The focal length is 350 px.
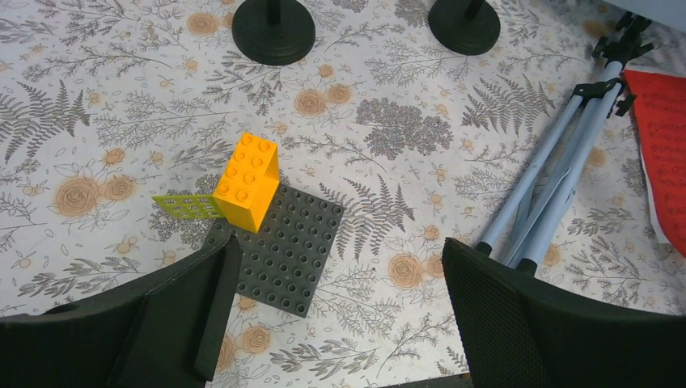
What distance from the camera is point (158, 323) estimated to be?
0.278ft

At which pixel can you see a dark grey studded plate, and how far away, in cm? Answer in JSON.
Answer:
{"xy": [283, 250], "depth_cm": 37.2}

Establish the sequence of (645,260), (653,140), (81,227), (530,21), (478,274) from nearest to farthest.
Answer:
(478,274) < (81,227) < (645,260) < (653,140) < (530,21)

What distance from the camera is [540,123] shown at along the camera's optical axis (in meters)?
0.490

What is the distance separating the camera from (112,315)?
0.224 ft

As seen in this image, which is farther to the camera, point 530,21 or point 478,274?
point 530,21

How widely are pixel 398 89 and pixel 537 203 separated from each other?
229mm

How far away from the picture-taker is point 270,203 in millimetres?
386

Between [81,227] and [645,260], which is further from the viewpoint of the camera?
[645,260]

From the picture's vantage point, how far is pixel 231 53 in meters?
0.450

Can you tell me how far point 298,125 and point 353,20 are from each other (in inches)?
7.57

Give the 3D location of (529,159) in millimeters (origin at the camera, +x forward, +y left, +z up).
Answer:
(467, -250, 52)

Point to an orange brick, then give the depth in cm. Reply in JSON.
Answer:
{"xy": [247, 182], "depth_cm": 28.6}

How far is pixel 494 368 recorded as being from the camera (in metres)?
0.097

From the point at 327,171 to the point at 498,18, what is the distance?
0.388 metres

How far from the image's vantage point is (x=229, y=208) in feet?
0.987

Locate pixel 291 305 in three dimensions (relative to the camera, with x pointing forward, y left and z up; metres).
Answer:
(0.355, 0.054, -0.111)

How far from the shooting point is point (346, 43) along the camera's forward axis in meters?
0.483

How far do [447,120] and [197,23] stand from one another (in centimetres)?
35.7
